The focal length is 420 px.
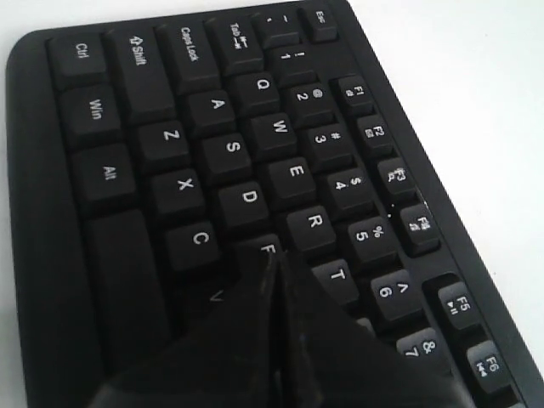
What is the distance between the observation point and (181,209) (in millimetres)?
130

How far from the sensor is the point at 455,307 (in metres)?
0.134

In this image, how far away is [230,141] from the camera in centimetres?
14.3

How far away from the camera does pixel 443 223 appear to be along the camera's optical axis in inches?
5.85

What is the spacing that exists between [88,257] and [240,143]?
0.059 metres

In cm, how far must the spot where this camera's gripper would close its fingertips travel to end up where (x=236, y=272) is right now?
1.5

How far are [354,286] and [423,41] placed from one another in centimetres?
14.3

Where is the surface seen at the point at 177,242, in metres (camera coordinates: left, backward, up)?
(0.028, -0.125, -0.017)

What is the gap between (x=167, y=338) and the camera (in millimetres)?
115

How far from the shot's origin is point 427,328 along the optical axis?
13.1cm

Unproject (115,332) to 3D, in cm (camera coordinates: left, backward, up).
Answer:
(4.2, -11.4, -3.9)

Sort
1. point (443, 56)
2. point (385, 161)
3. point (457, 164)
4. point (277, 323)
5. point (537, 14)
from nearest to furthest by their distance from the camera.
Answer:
1. point (277, 323)
2. point (385, 161)
3. point (457, 164)
4. point (443, 56)
5. point (537, 14)

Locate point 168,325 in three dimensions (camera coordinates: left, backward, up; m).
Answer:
(0.028, -0.116, -0.038)

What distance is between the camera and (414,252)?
0.141m

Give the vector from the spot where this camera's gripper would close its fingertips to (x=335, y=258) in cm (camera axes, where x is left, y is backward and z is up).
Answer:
(-1.9, -1.6, 1.0)

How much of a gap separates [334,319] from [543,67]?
0.726 feet

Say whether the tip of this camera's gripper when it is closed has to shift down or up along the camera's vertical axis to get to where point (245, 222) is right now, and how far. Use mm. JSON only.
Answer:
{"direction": "up", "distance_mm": 22}

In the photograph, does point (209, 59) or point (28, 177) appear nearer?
point (28, 177)

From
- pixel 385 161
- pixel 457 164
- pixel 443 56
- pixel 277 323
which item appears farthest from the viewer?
pixel 443 56

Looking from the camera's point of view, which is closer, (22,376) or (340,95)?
(22,376)

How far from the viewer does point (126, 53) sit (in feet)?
0.491

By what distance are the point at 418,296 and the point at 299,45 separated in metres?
0.103

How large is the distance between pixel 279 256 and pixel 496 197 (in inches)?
4.80

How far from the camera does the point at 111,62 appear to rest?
0.488 feet

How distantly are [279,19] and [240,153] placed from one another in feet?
0.211

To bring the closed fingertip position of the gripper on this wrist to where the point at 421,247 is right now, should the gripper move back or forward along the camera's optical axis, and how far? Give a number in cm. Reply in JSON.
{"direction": "forward", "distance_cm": 2.1}

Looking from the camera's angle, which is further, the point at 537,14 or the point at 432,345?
the point at 537,14
